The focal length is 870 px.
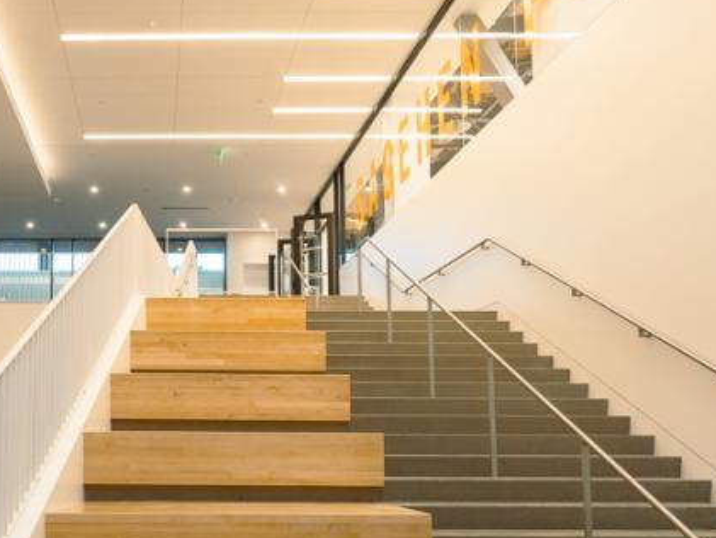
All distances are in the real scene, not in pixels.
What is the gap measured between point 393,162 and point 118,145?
5088 mm

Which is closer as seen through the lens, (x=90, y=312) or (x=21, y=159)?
(x=90, y=312)

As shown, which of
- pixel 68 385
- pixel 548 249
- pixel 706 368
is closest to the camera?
pixel 68 385

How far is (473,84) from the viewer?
1101cm

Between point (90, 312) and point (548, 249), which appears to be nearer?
point (90, 312)

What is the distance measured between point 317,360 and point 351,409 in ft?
2.84

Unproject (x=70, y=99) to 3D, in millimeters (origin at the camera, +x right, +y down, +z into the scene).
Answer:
(-4587, -2685, 13443)

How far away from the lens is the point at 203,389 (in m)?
5.76

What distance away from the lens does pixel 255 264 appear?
22.7m

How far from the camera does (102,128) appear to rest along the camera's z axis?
1473 cm

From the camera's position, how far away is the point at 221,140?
1593 centimetres

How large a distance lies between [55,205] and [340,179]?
6.40 meters

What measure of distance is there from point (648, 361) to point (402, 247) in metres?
6.29

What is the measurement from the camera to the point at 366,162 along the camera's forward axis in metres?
15.8

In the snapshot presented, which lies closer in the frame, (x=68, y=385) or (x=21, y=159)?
(x=68, y=385)

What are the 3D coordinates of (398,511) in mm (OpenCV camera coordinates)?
(177, 1287, 4666)

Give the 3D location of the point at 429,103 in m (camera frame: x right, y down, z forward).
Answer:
(0.74, -2.11, 12.45)

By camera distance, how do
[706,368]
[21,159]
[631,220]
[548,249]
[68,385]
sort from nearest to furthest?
[68,385], [706,368], [631,220], [548,249], [21,159]

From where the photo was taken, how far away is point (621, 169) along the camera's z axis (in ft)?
24.3

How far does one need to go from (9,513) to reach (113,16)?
8689 millimetres

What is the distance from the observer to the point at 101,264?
587cm

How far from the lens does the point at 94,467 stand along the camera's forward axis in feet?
15.7

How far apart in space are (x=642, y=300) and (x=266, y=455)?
319 cm
